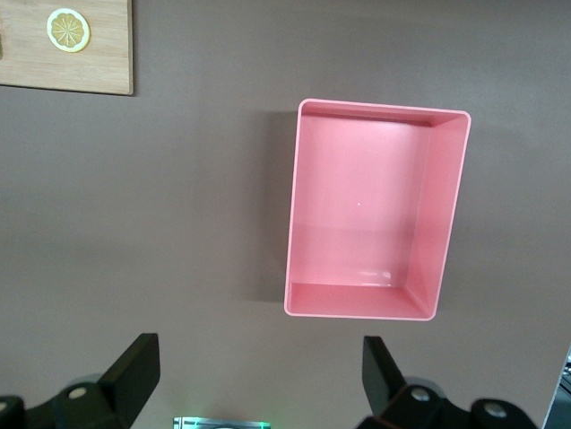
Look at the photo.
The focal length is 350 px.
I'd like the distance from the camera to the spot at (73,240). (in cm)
59.7 cm
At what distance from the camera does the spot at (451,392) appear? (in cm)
69.6 cm
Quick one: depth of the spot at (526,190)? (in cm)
60.4 cm
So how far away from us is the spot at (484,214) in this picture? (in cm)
61.2 cm
